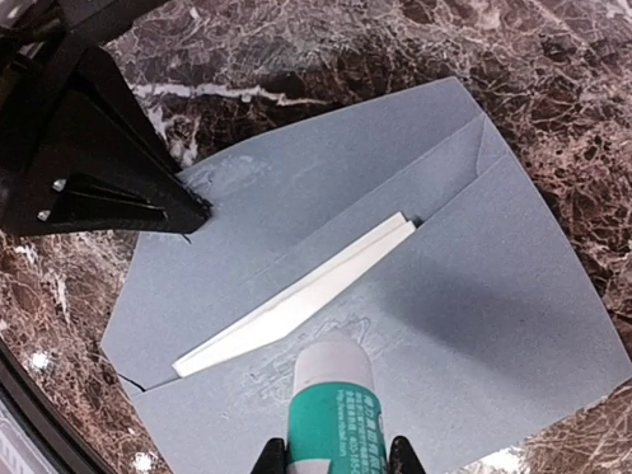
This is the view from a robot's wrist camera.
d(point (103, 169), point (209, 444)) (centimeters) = 14
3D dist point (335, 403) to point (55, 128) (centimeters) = 11
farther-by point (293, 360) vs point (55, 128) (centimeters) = 6
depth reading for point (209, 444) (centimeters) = 19
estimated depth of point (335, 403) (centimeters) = 9
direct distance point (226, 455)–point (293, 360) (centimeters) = 7
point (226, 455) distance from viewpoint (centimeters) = 19
